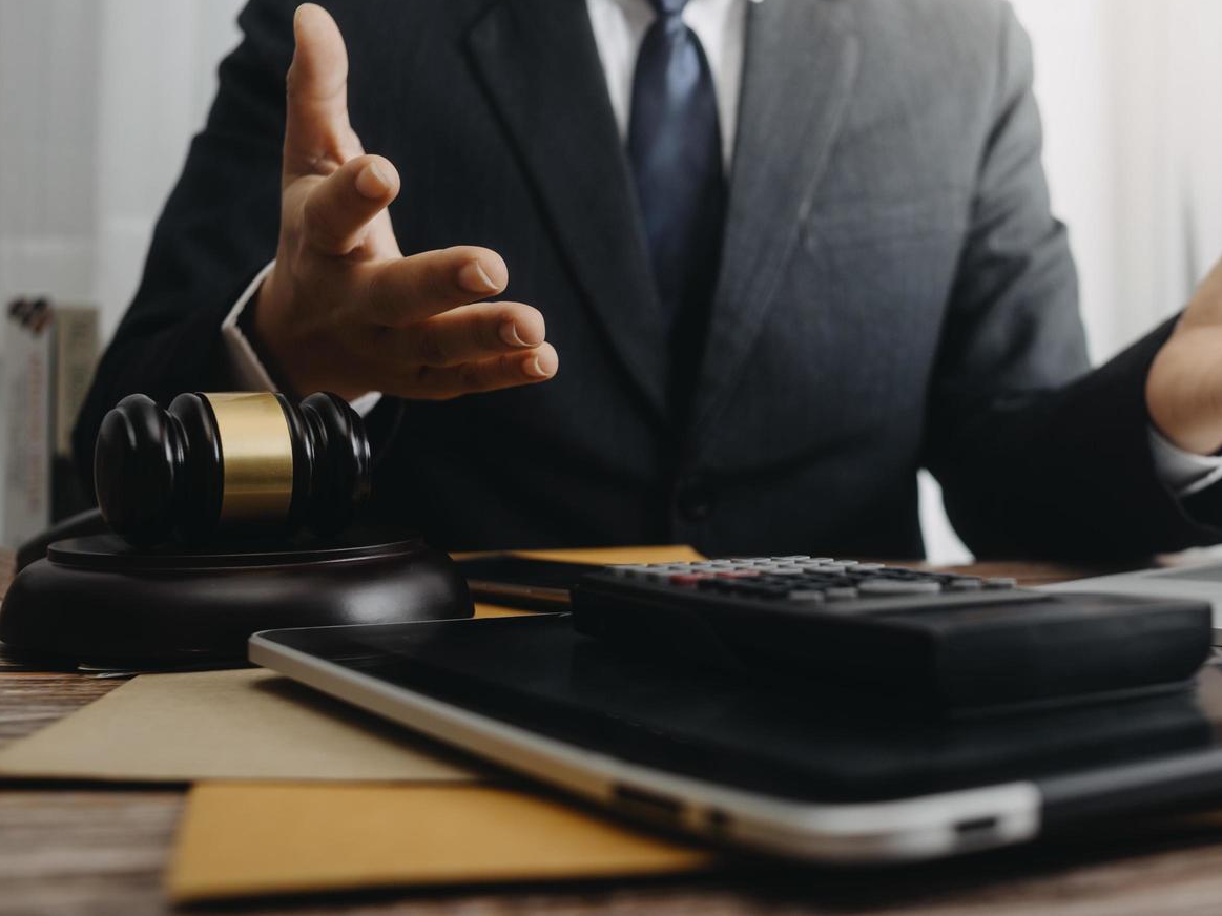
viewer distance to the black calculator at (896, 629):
42.5 centimetres.
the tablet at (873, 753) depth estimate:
39.3 centimetres.
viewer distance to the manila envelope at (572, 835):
39.3 centimetres.
